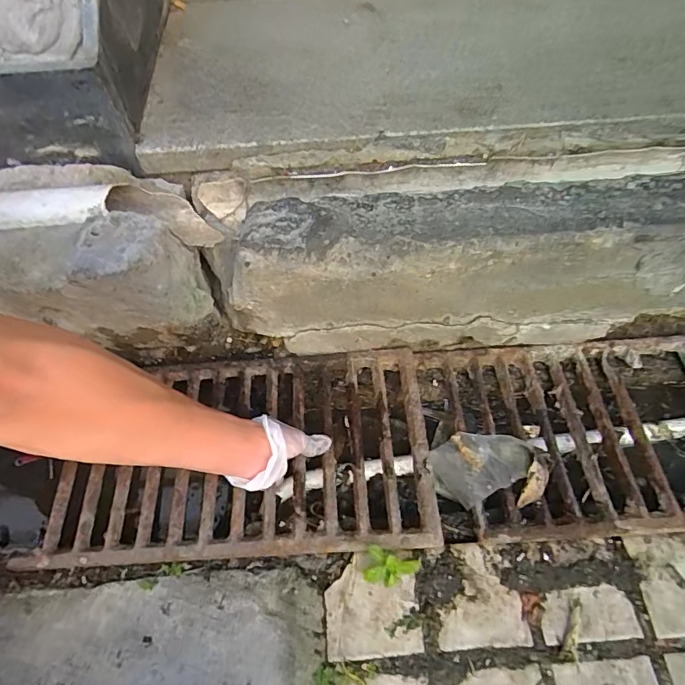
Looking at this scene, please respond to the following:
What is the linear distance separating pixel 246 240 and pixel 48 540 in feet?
1.347

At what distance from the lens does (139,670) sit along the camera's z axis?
0.452 m

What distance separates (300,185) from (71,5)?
308 mm

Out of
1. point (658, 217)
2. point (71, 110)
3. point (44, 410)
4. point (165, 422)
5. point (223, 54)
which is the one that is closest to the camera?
point (44, 410)

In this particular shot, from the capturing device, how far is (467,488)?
52.6cm

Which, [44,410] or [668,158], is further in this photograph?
[668,158]

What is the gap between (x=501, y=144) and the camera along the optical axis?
1.755 ft

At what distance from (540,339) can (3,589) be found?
27.75 inches

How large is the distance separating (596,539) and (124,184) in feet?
2.213

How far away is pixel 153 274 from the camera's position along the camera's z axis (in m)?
0.474

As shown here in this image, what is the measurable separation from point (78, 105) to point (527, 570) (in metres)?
0.709

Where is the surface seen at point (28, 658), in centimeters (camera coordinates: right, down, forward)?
(-32.0, 32.2, 46.0)

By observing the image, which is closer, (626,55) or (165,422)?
(165,422)

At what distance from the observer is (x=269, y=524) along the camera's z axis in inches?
19.97

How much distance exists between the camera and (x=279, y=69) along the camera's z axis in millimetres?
629

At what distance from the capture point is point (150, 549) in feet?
1.636

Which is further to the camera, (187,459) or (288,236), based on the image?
(288,236)

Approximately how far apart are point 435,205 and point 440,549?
1.221 feet

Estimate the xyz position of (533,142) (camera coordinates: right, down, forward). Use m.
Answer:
(0.227, -0.238, 0.536)

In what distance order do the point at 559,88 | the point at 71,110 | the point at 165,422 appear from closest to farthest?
the point at 165,422 → the point at 71,110 → the point at 559,88

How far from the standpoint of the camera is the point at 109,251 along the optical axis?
1.529ft

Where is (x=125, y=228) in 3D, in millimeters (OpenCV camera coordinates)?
(-231, -121, 481)

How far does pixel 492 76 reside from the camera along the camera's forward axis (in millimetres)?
579
